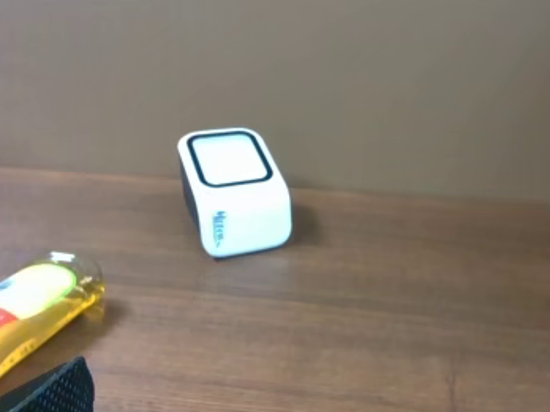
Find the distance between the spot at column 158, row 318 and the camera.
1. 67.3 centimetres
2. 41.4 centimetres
2.
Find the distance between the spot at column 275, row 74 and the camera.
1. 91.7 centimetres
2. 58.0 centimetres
2.
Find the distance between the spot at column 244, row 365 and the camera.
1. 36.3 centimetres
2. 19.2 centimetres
1.
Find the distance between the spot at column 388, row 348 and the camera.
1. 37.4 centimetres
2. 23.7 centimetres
1.
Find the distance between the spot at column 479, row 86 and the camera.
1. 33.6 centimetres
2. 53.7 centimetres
2.
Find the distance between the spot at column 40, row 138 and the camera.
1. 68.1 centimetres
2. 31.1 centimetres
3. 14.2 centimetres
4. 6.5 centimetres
1.
